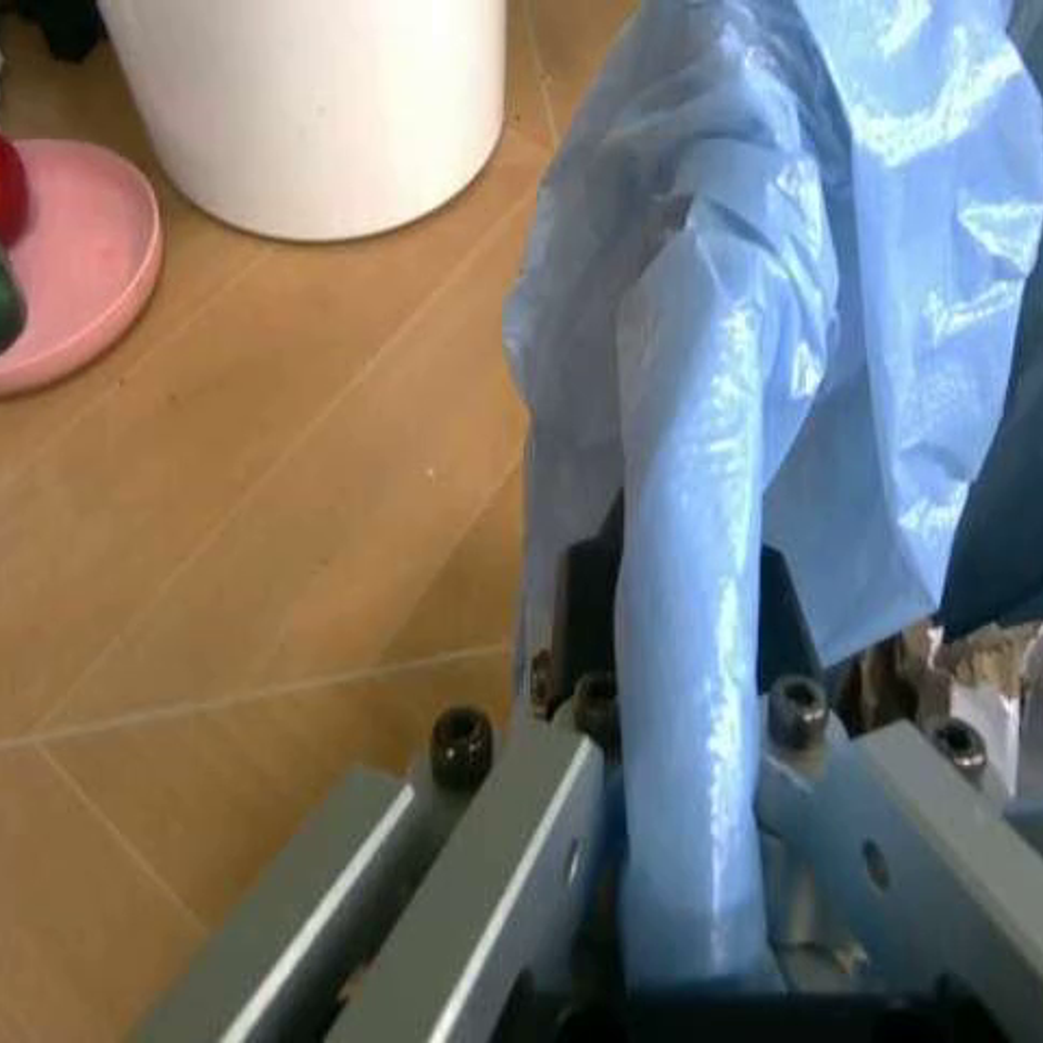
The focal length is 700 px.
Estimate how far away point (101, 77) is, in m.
0.69
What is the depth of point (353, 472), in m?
0.52
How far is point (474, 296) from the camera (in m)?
0.61
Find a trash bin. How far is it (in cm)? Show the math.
Position in the image: (333, 118)
Edges: (144, 120), (500, 120)
Size in pixels = 500 - 144 = 356 px
Real size ≈ 30.1 cm
Depth = focal length × real size / size in pixels = 700 × 30.1 / 356 = 59.2 cm
